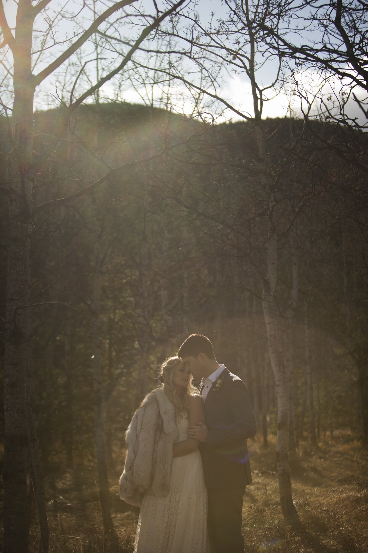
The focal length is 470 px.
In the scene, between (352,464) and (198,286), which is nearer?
(352,464)

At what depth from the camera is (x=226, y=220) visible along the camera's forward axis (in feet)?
26.8

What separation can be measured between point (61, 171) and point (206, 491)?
6.97m

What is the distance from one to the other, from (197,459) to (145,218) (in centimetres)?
818

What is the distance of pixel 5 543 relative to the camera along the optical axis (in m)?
3.61

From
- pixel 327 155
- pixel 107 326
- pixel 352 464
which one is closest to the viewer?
pixel 327 155

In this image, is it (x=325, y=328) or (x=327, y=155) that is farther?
(x=325, y=328)

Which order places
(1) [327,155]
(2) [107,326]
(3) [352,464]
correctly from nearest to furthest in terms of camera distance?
(1) [327,155] → (3) [352,464] → (2) [107,326]

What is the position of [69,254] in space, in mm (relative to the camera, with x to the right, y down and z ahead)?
(-3189, -619, 12961)

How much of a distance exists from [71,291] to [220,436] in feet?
40.2

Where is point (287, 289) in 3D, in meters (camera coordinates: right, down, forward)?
(4.04, 0.50, 18.23)

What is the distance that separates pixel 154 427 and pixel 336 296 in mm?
15924

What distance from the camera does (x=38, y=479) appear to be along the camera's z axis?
16.2ft

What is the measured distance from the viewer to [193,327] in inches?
574

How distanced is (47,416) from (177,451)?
11379 millimetres

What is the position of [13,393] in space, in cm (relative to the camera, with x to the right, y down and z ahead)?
(-135, 92, 369)

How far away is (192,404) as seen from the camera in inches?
153

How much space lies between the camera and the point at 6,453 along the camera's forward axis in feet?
12.0

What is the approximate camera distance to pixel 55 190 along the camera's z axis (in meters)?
11.9

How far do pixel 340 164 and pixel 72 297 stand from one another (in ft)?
36.7

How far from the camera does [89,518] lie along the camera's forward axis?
9727mm

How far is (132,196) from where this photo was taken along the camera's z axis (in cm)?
1001
